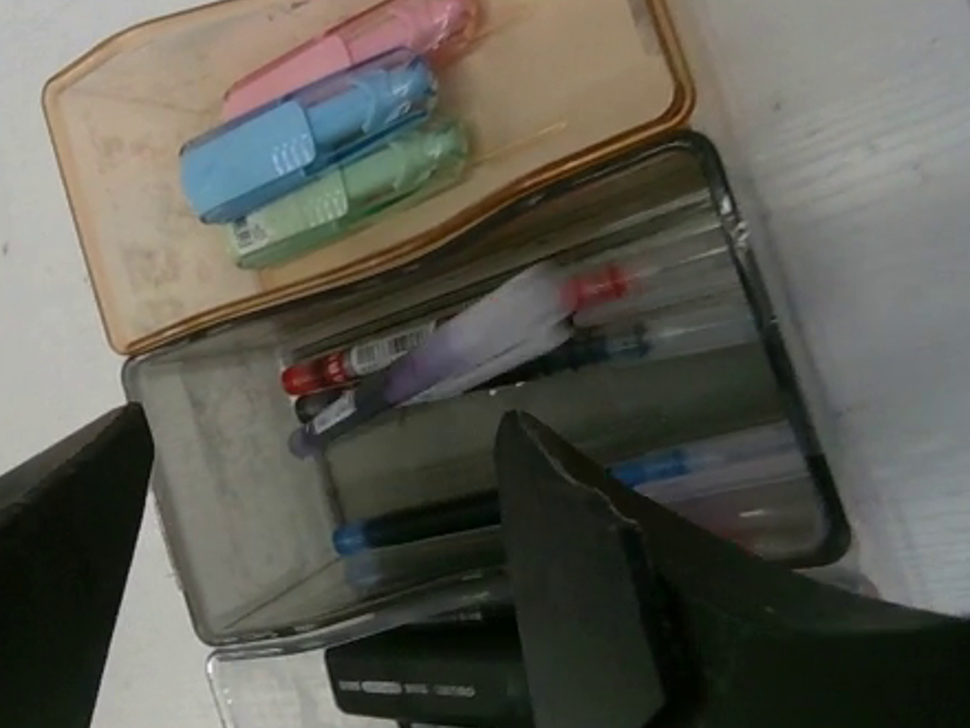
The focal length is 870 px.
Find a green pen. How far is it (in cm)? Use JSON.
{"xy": [413, 166], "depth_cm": 24.0}
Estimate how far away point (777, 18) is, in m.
0.201
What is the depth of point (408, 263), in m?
0.212
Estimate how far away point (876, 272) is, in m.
0.195
